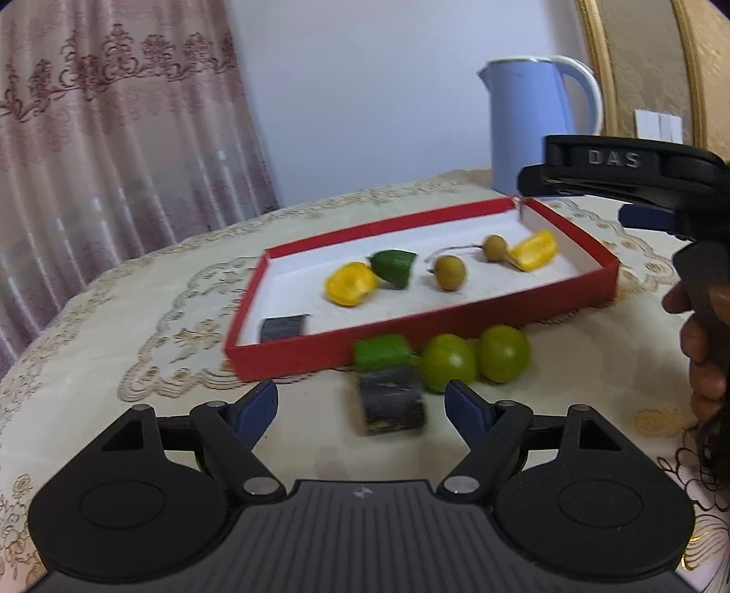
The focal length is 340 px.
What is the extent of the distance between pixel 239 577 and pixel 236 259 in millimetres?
490

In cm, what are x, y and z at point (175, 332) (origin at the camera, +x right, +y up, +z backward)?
(-20.5, -3.2, -33.5)

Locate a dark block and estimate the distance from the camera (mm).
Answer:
(391, 404), 169 mm

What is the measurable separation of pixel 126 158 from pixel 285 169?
674 millimetres

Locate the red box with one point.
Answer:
[411,338]

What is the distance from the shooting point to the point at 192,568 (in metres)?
0.036

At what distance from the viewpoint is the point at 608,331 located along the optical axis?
20.4cm

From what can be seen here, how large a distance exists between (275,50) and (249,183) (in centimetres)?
57.4

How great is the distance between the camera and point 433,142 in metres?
1.149

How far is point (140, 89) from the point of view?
73.5 cm

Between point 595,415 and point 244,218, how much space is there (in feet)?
4.546

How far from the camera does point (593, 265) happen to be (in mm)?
255

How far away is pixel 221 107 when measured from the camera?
1.100m

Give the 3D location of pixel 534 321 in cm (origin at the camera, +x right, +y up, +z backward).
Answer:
(13.0, -1.4, -23.3)

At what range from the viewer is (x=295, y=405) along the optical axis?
8.59 inches

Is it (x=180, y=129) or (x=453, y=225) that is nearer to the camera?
(x=453, y=225)

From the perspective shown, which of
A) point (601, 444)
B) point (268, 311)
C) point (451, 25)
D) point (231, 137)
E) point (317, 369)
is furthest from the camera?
point (231, 137)

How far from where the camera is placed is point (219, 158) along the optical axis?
3.769 ft

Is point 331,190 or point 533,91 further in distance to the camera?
point 331,190
